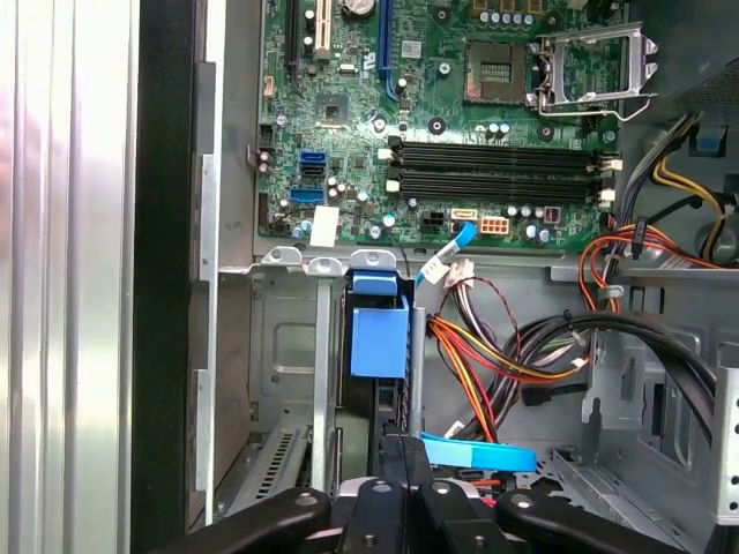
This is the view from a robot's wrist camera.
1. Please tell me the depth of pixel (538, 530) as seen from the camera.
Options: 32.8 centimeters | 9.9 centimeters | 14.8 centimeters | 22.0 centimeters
9.9 centimeters
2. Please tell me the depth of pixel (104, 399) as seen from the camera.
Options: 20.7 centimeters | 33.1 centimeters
33.1 centimeters
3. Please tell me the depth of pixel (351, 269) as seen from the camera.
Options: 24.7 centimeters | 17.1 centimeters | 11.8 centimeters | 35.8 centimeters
17.1 centimeters
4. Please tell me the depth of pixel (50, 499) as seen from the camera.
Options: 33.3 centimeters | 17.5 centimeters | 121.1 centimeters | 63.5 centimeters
33.3 centimeters
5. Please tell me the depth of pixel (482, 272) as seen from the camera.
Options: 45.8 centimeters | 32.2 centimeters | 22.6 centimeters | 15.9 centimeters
32.2 centimeters
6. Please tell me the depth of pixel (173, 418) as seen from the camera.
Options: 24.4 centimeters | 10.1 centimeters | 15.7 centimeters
15.7 centimeters
